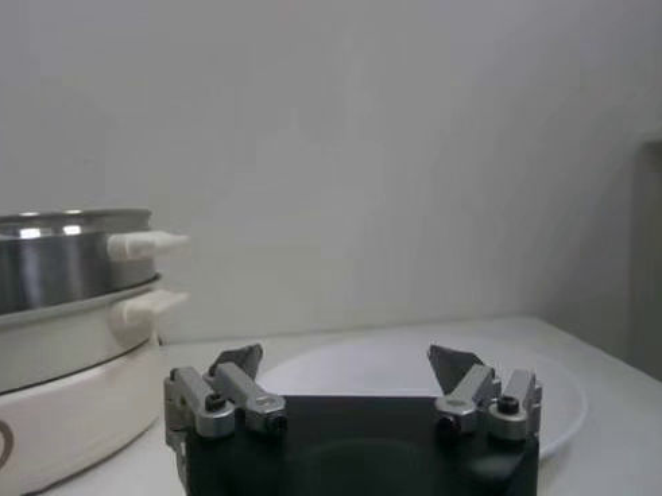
Is point [108, 268] more than 0.5 m from where the picture was taken? (Y/N)
=> N.
Say the depth of point [61, 116]. I need it in meters. Number only.
=> 0.726
What's the distance from my viewpoint to point [397, 57], in meters? Number only.
=> 0.721
